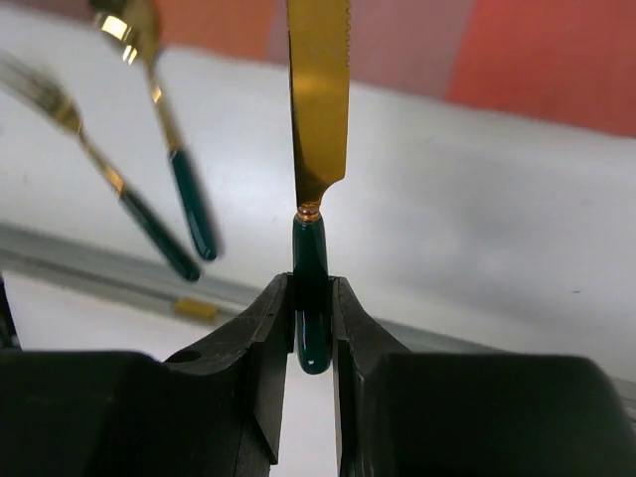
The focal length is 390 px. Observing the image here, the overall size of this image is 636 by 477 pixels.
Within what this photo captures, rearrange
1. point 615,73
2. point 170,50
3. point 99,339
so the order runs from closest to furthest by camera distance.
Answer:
1. point 615,73
2. point 170,50
3. point 99,339

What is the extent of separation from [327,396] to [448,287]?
0.459ft

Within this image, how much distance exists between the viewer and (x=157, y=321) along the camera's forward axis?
327 mm

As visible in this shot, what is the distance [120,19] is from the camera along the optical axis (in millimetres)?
226

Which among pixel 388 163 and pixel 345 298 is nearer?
pixel 345 298

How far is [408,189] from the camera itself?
9.68 inches

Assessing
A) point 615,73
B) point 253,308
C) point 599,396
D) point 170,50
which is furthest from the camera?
point 170,50

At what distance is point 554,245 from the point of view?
243 millimetres

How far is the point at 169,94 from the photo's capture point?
24.9 cm

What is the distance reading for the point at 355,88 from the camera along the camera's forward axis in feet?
0.744

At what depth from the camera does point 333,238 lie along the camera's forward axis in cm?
27.0

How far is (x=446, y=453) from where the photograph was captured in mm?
29

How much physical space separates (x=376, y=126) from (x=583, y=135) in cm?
11.5

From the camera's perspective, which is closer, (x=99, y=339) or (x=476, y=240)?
(x=476, y=240)

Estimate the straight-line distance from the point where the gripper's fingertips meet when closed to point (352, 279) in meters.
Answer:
0.135

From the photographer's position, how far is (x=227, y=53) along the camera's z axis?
227mm

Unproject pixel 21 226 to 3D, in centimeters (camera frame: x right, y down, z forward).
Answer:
(-25.3, -0.8, 31.9)

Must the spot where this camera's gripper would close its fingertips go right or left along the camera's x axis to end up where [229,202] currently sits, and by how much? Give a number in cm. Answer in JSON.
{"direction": "left", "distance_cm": 6.3}

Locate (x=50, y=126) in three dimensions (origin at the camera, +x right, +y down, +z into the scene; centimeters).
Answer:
(-19.7, -7.8, 27.5)

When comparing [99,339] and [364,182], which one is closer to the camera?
[364,182]

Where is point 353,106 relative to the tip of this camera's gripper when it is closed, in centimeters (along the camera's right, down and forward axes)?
(2.1, -9.5, 8.2)

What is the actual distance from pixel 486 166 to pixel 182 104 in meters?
0.194

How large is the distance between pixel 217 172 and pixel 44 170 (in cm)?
14.2

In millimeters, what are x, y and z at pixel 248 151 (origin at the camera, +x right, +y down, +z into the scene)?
(-51, -55, 255)

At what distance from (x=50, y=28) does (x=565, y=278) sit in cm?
36.7

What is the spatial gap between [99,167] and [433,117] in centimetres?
23.4

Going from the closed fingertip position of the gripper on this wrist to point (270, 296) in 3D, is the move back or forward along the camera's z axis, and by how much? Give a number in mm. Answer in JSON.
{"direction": "back", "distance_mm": 30}
